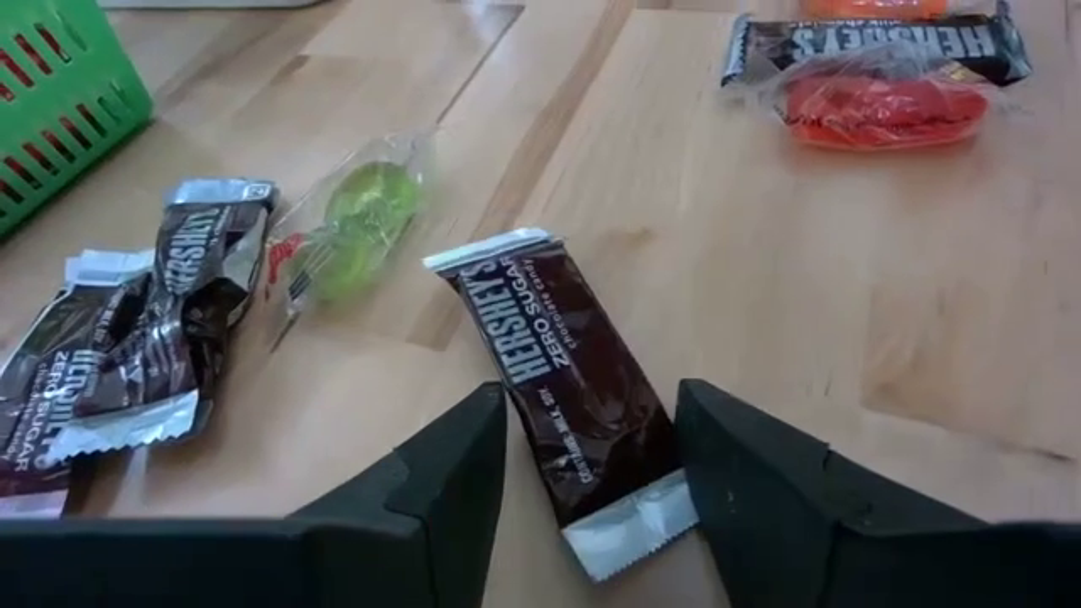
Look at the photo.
(1) the dark brown candy bar at x=592, y=411, width
In centimetres, please.
Solution: Roughly 2.5 centimeters.
(2) How far is the dark brown candy bar at x=592, y=411 from me, looking through this camera (centimetres)?
Solution: Roughly 10.2 centimeters.
(3) What distance separates the chocolate bar at x=977, y=41 from the camera (centimetres)?
Solution: Roughly 14.1 centimeters.
